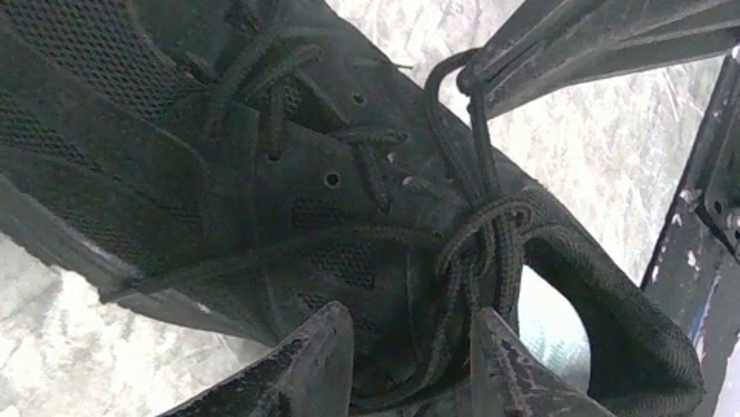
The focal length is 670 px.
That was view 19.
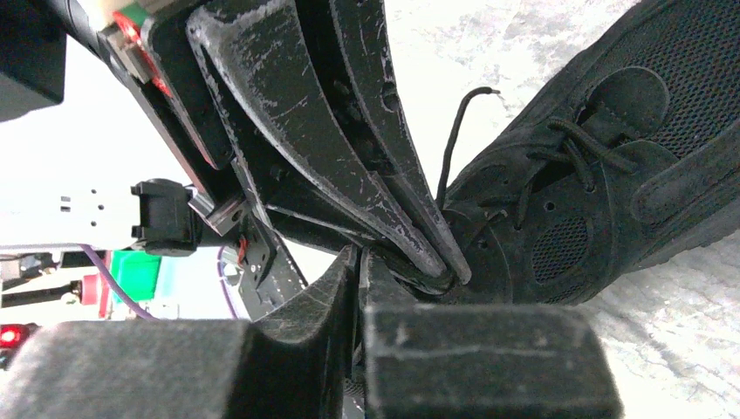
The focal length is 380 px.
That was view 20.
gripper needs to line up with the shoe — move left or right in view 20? right
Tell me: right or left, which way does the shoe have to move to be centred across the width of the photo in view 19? right
